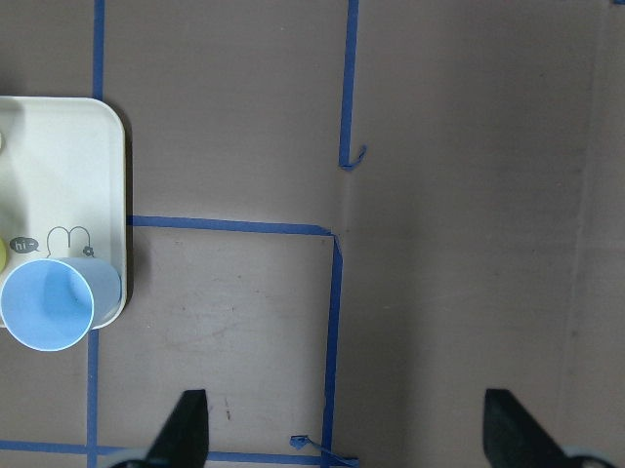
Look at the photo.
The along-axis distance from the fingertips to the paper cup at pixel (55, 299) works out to 10.3 inches.
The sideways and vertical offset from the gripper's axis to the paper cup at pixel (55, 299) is 10.2 inches to the left and 1.3 inches down.
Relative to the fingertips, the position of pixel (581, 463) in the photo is lower.
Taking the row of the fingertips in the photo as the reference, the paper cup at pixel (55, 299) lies above it.
